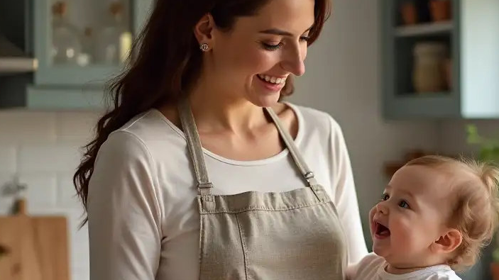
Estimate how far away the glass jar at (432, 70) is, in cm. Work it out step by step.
Endpoints: (430, 41), (430, 93)
Physical size ≈ 20.2 cm
Size in pixels = 93 - 41 = 52 px
Focal length ≈ 1240 px
Depth = focal length * physical size / size in pixels = 1240 * 20.2 / 52 = 481.7 cm
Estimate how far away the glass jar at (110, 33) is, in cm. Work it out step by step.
Endpoints: (116, 1), (111, 65)
Physical size ≈ 22.0 cm
Size in pixels = sqrt((116 - 111)^2 + (65 - 1)^2) = 64 px
Depth = focal length * physical size / size in pixels = 1240 * 22.0 / 64 = 426.2 cm
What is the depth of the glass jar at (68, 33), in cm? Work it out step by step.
Endpoints: (64, 1), (64, 64)
Physical size ≈ 21.0 cm
Size in pixels = 64 - 1 = 63 px
Depth = focal length * physical size / size in pixels = 1240 * 21.0 / 63 = 413.3 cm
